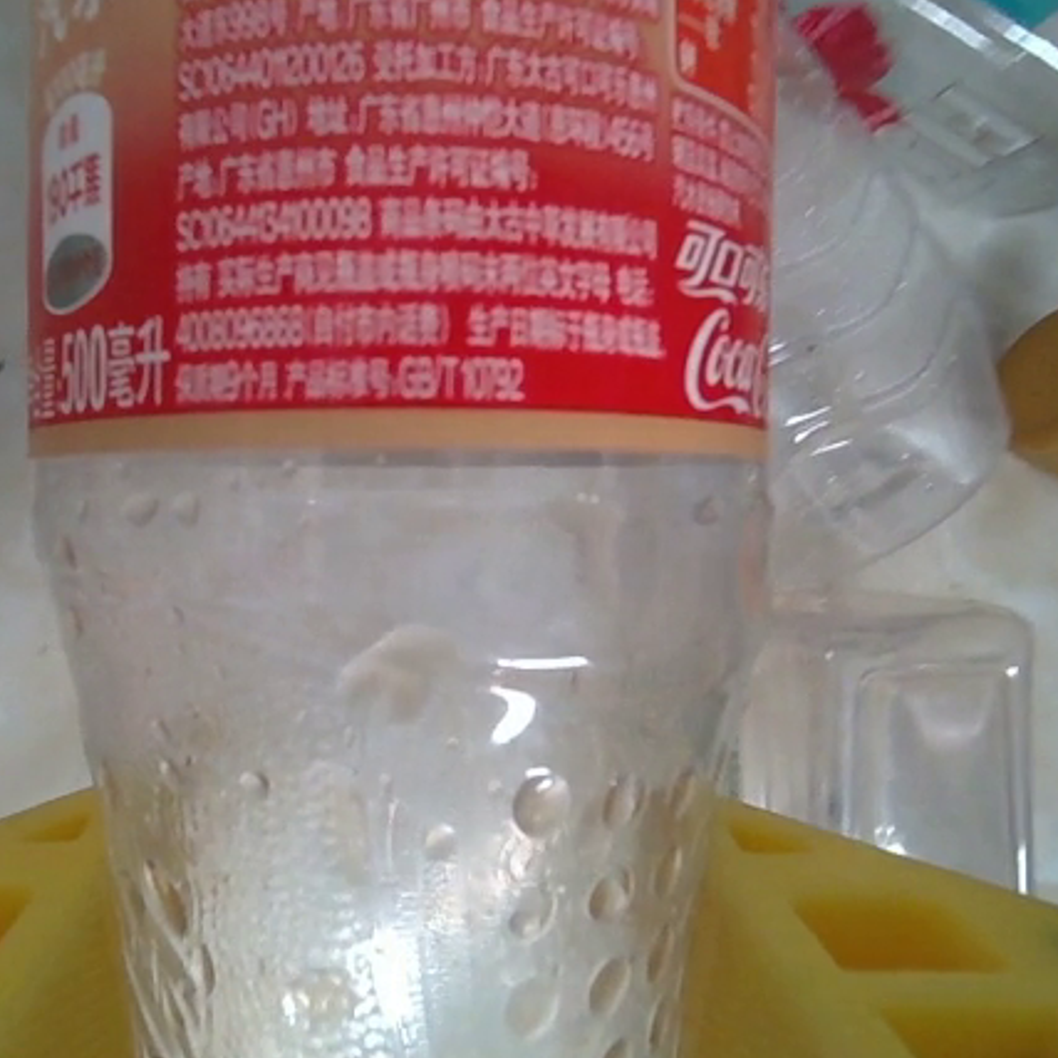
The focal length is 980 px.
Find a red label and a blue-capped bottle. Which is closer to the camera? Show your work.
Red label: pixel (390, 149), depth ≈ 5.9 cm
Blue-capped bottle: pixel (1012, 26), depth ≈ 19.8 cm
Compare the depths: 5.9 < 19.8
Closer: red label
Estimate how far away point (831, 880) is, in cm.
7.2
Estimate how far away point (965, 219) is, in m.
0.242
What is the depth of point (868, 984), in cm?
5.9
